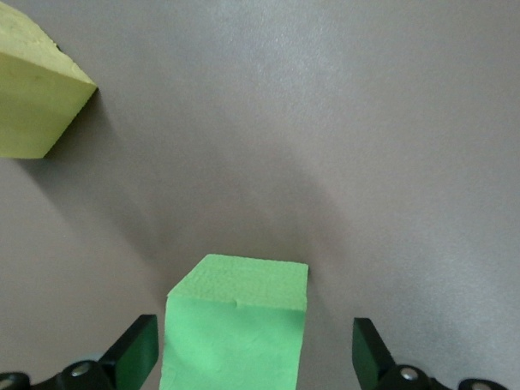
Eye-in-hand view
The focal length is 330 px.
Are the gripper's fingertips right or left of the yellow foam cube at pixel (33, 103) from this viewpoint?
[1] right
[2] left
1
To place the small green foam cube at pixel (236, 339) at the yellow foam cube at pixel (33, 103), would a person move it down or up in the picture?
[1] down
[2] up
2
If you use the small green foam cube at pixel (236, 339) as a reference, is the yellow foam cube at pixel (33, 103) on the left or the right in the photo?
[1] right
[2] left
2
